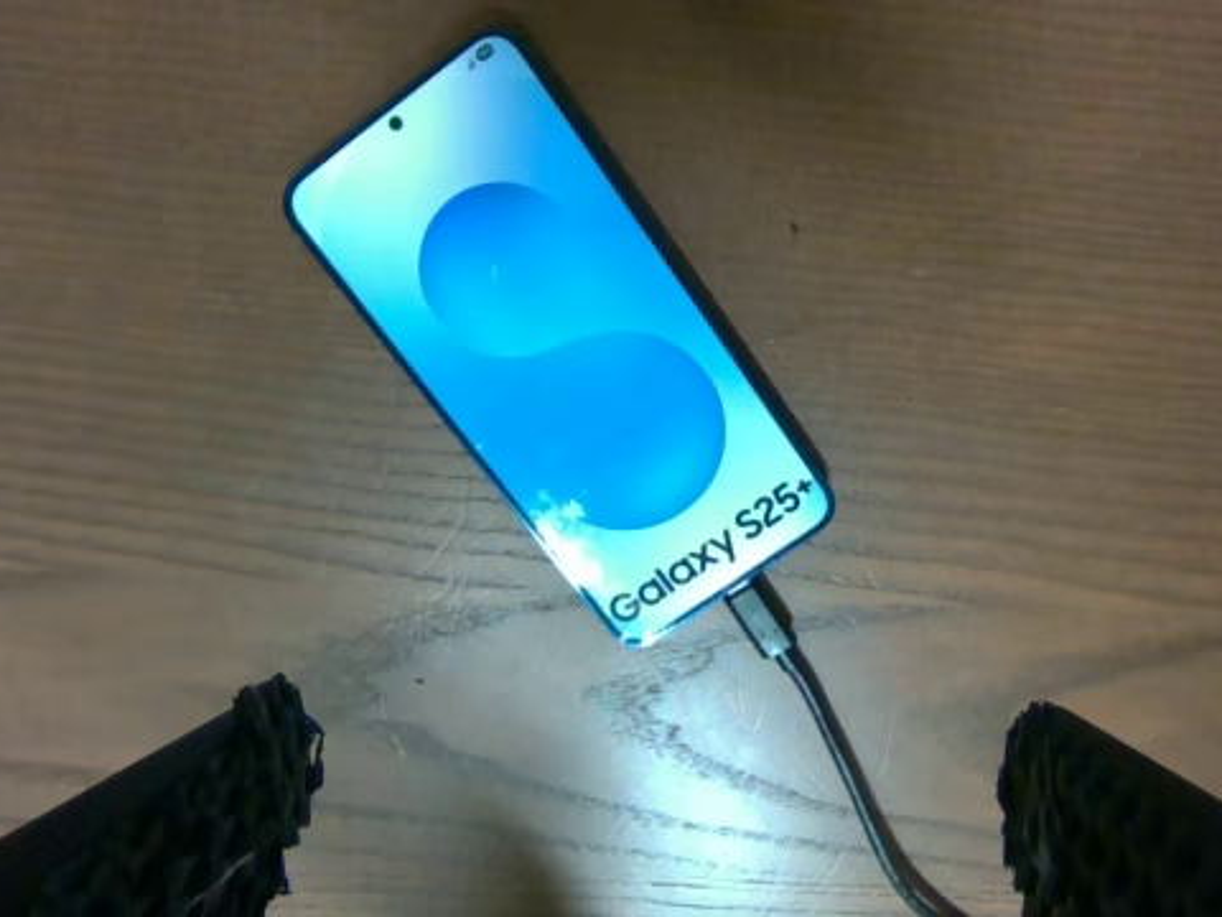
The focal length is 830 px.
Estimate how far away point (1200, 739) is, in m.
0.264
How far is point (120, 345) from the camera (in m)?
0.224
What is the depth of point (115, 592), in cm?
24.0
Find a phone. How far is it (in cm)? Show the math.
Pixel: (474, 220)
Opposite edges: (388, 104), (751, 573)
Size in the image = sqrt((751 - 388)^2 + (573 - 104)^2) = 593 px
Physical size ≈ 15.6 cm
Distance = focal length * physical size / size in the image = 830 * 15.6 / 593 = 21.8 cm
